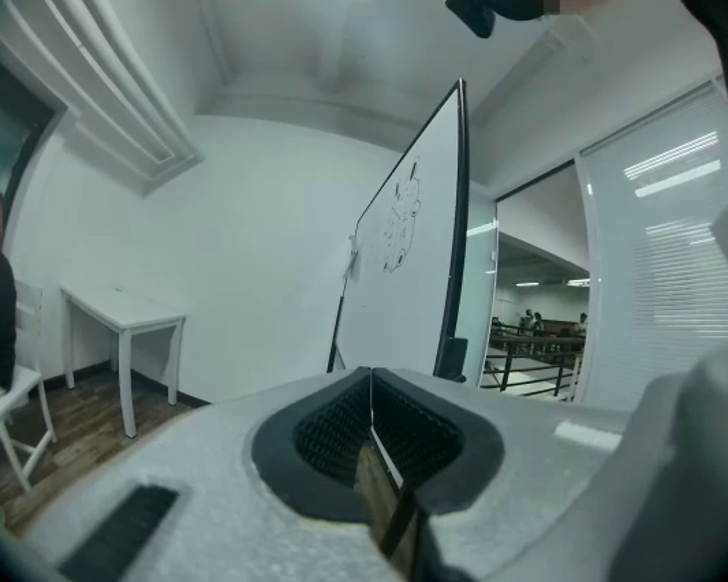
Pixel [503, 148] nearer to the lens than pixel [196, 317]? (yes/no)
No
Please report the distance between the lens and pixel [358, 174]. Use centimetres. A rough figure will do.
Its depth is about 155cm.
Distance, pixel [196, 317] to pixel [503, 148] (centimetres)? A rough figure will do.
Somewhere around 327cm.
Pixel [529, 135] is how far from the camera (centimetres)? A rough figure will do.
That's 130cm.
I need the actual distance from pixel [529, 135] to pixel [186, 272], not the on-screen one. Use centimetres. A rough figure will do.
The distance is about 323cm.
